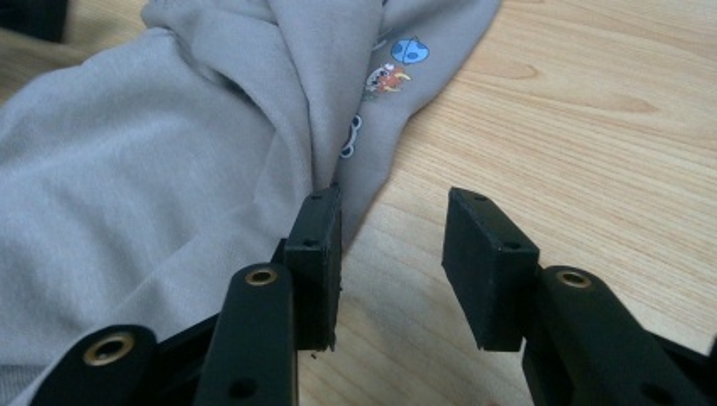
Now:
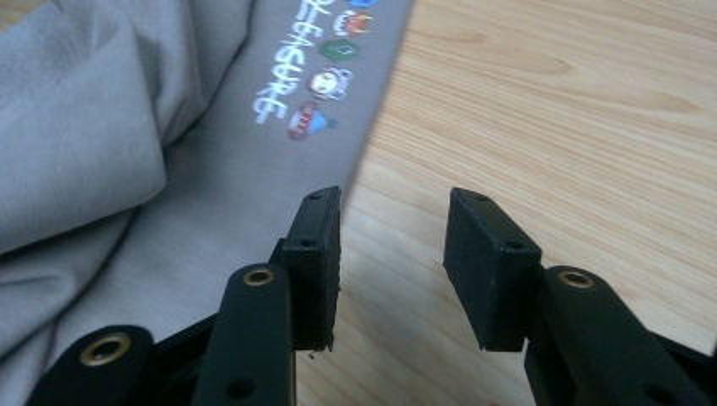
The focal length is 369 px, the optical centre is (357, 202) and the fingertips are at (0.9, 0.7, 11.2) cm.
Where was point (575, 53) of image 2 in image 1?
[543, 58]
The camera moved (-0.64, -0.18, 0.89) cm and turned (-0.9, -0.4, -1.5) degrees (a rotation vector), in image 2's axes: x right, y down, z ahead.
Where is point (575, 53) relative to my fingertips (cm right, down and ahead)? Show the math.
In image 1: (543, 58)
Lens distortion: small
Corrected for the turn = (543, 58) rotated by (0.9, 0.4, 1.5) degrees = (551, 56)
Parallax in x = 551 - 575 = -24 px
Pixels from centre = 551 - 357 = 194 px
Depth = (focal length × move right - pixels from centre × move ahead) / parallax = (369 × (-0.64) - 194 × 0.89) / (-24) = (-236.16 - 172.66) / (-24) = -408.82 / (-24) = 17.0 cm
Right of the camera = (x - centre x) × depth / focal length = (575 - 357) × 17.0 / 369 = 10.0 cm
Down from the camera = (y - centre y) × depth / focal length = (53 - 202) × 17.0 / 369 = -6.9 cm
Offset = (right, down, depth) - fingertips = (10.0, -6.9, 17.0) - (0.9, 0.7, 11.2) = (9.1, -7.6, 5.8) cm
Between the fingers? no
